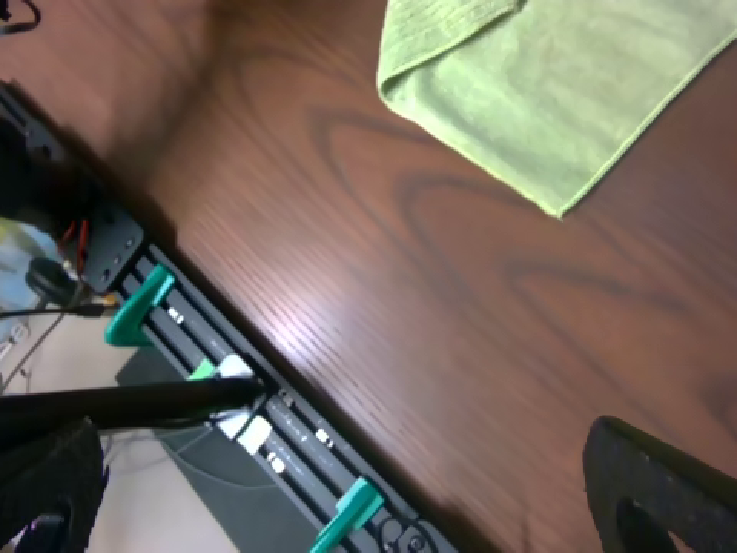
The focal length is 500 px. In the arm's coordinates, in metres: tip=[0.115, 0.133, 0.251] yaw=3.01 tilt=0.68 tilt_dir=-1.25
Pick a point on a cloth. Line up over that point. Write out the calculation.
Cloth: at (571, 92)
Spot straight below the gripper: (465, 390)
Error right in the picture ≈ 0.080 m
Error up in the picture ≈ 0.203 m
Picture right, in the arm's axes = (cos(yaw), sin(yaw)) = (cos(3.01), sin(3.01)) = (-0.991, 0.131)
Picture up, in the arm's axes = (-sin(yaw), cos(yaw)) = (-0.131, -0.991)
Move = error right × picture right + error up × picture up = 0.080 × (-0.991, 0.131) + 0.203 × (-0.131, -0.991) = (-0.106, -0.191) m
Goal = tip + move = (0.115, 0.133) + (-0.106, -0.191) = (0.009, -0.058) m
Distance to move = √((-0.106)² + (-0.191)²) = 0.218 m
Lined up to begin with (within 0.02 m)? 0.218 ≥ 0.02, so no
